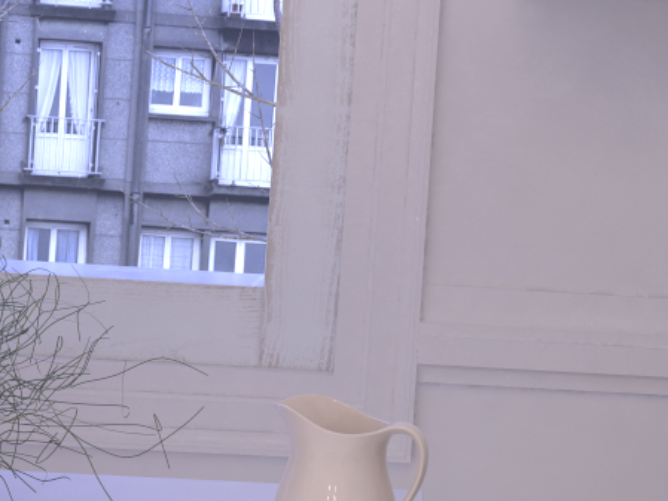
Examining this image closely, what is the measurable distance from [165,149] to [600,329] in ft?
11.7

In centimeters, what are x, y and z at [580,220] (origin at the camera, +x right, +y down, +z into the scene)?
(33, -4, 177)

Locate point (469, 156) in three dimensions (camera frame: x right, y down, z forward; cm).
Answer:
(18, -13, 177)

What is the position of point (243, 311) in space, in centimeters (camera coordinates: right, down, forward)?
(-12, 8, 184)

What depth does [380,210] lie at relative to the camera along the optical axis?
1775 mm

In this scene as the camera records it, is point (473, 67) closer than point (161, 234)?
Yes

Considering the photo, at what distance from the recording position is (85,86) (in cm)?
515

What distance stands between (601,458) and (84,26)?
12.4 feet

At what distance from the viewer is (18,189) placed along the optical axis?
5192 millimetres

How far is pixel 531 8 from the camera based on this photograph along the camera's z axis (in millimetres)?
1752

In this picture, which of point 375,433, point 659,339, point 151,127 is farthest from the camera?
point 151,127

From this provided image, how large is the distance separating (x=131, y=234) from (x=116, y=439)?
3.42 metres

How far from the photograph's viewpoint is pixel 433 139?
177 cm

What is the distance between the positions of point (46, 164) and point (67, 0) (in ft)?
2.07

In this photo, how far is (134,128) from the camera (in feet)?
16.9

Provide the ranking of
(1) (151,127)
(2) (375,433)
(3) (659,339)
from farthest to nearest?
(1) (151,127) > (3) (659,339) > (2) (375,433)

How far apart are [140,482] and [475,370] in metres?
0.49

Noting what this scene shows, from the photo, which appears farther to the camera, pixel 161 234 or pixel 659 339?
pixel 161 234

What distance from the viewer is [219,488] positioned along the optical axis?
1499 mm

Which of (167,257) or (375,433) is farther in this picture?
(167,257)

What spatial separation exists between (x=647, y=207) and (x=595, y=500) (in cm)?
40

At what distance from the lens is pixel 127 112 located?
5147 millimetres

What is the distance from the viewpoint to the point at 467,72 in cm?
176
